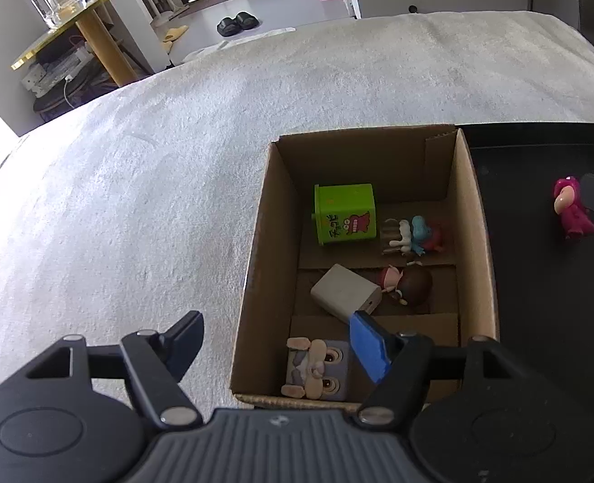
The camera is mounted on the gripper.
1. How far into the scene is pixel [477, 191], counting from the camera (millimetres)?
194 mm
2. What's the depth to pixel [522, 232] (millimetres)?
268 mm
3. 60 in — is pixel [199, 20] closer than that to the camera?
No
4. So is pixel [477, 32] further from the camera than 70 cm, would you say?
No
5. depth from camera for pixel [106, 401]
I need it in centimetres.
5.8 cm
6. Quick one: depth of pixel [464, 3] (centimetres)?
115.5 cm
